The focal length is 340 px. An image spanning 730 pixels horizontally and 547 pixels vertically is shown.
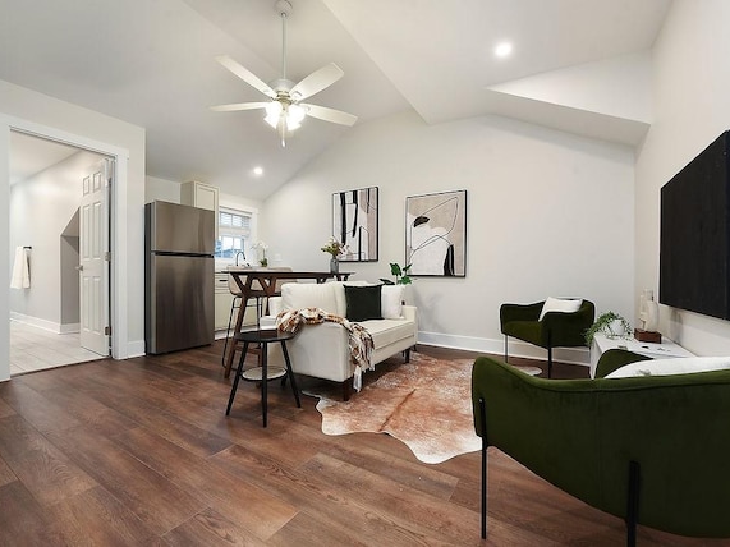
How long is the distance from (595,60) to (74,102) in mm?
4807

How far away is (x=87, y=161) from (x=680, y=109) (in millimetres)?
5997

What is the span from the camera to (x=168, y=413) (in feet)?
7.40

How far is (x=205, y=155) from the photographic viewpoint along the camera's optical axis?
4.66 metres

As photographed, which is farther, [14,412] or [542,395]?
[14,412]

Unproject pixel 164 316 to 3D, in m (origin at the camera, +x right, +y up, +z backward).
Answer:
(-2.29, -0.49, -3.81)

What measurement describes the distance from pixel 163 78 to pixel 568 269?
4.66 m

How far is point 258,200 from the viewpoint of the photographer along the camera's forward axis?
6131mm

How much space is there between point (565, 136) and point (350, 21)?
2.50 m

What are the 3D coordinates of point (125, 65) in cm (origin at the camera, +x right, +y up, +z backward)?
(-224, 194, -312)

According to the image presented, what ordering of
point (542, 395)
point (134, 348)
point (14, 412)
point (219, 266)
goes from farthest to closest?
point (219, 266), point (134, 348), point (14, 412), point (542, 395)

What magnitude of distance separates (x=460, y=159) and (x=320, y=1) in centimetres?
231

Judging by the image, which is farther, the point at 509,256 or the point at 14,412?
the point at 509,256

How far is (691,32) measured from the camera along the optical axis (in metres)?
2.06

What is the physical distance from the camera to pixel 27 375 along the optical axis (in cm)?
300

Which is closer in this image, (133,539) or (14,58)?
(133,539)

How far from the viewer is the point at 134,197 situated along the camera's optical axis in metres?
3.76

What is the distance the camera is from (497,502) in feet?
4.82

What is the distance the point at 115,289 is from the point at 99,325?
20.8 inches

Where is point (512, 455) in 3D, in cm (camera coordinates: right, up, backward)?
(49, -61, -117)

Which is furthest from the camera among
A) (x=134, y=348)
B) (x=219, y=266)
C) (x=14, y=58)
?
(x=219, y=266)

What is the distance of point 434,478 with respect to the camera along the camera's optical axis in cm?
163

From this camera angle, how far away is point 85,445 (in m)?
1.83
